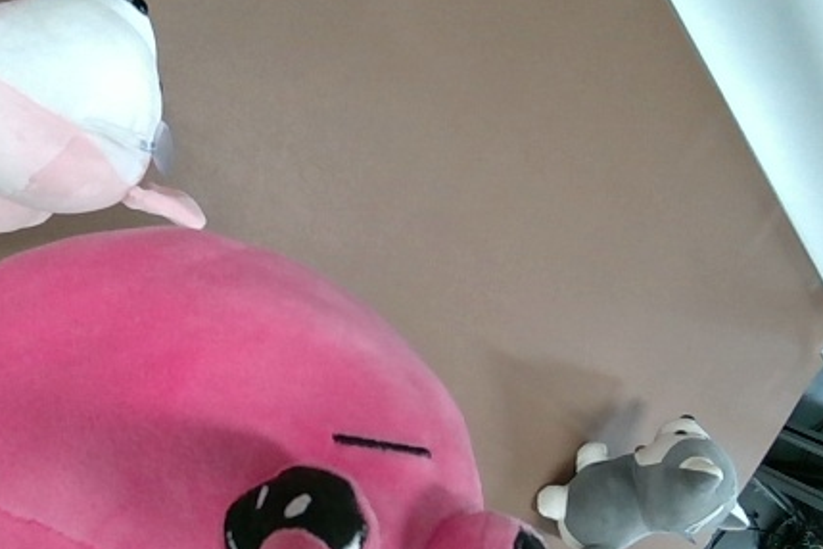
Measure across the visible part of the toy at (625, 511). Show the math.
Actual size ≈ 20.0 cm
Edge pixels: (571, 546), (720, 451)
Size in pixels = √((720 − 571)² + (546 − 451)²) = 177 px
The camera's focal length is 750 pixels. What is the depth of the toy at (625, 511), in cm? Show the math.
Depth = focal length × actual size ÷ size in pixels = 750 × 20.0 ÷ 177 = 84.7 cm
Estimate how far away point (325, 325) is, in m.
0.20
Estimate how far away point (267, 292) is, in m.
0.20
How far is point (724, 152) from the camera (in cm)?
83.5
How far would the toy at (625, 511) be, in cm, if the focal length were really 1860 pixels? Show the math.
Depth = focal length × actual size ÷ size in pixels = 1860 × 20.0 ÷ 177 = 210.2 cm
